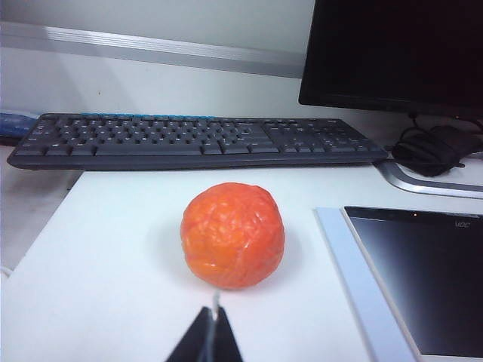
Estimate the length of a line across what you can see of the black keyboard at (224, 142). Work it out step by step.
Real span ~ 43.6 cm
Endpoints: (19, 142), (373, 142)
Apparent span = 373 - 19 = 354 px
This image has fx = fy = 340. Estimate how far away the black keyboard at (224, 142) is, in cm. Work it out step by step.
Depth = focal length * real span / apparent span = 340 * 43.6 / 354 = 41.9 cm
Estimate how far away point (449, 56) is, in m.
0.385
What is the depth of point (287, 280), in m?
0.262
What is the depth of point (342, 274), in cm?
27.3
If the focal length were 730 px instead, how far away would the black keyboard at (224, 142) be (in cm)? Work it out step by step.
Depth = focal length * real span / apparent span = 730 * 43.6 / 354 = 89.9 cm
